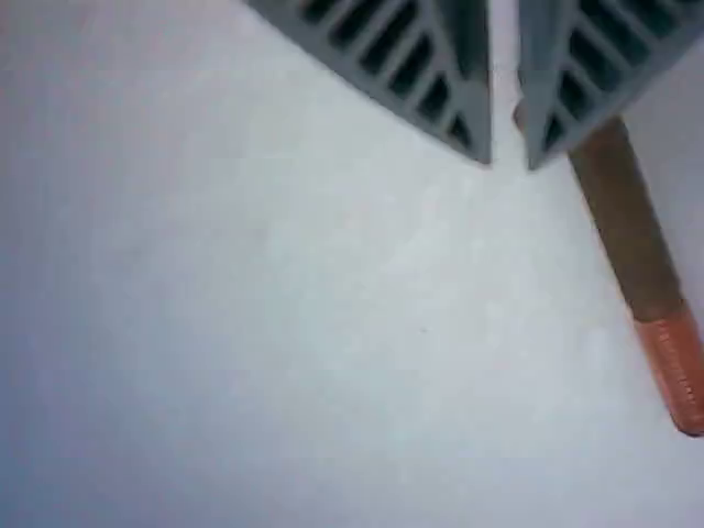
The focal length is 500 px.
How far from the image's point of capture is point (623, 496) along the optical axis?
15.9cm

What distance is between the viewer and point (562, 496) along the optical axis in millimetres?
160

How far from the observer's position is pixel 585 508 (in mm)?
158

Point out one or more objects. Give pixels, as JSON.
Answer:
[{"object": "long copper-brown bolt", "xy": [627, 235]}]
